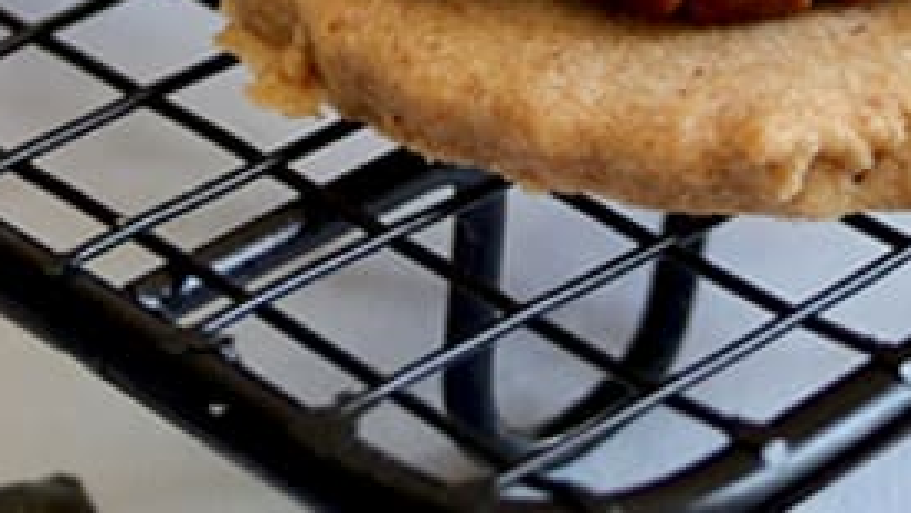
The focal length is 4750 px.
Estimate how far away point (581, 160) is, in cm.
26.8
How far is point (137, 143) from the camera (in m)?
0.330
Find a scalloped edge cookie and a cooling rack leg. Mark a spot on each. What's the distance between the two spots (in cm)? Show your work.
Scalloped edge cookie: pixel (800, 71), depth ≈ 26.9 cm
Cooling rack leg: pixel (485, 316), depth ≈ 29.4 cm
Offset in the image plane ≈ 2.5 cm
Depth offset = 29.4 - 26.9 = 2.5 cm
Distance = sqrt(offset in the image plane^2 + depth offset^2) = sqrt(2.5^2 + 2.5^2) = 3.5 cm
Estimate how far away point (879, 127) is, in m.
0.266
